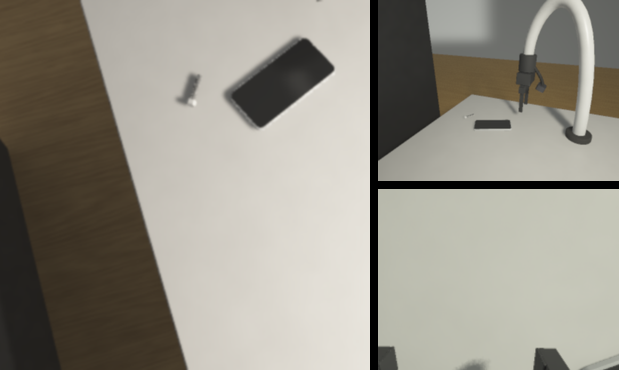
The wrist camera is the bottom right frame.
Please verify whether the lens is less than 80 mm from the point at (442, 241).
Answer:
No
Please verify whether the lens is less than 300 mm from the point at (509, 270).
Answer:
Yes
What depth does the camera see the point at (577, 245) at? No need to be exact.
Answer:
About 136 mm.
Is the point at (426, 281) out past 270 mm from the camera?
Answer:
No
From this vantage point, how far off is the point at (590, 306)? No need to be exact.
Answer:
Close to 145 mm.
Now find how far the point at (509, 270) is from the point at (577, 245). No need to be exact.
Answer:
Straight line: 44 mm.
